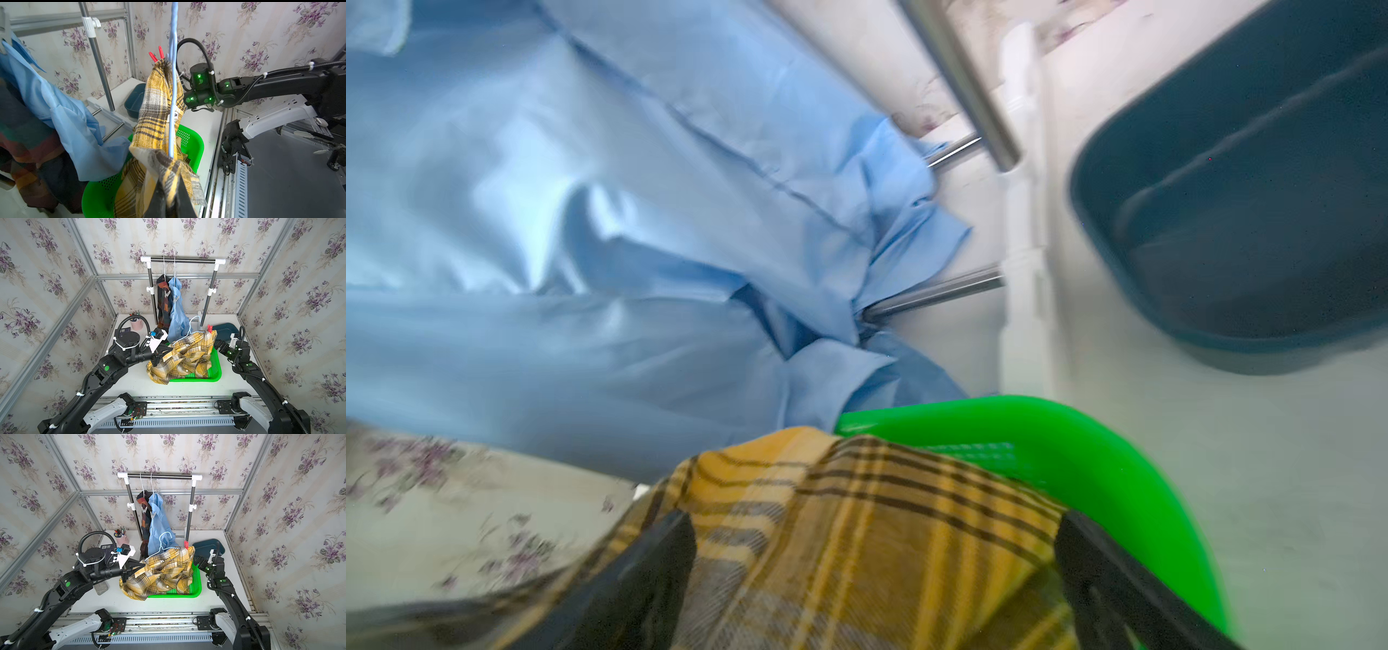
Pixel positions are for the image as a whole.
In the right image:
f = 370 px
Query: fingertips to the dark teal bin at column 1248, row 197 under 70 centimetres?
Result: yes
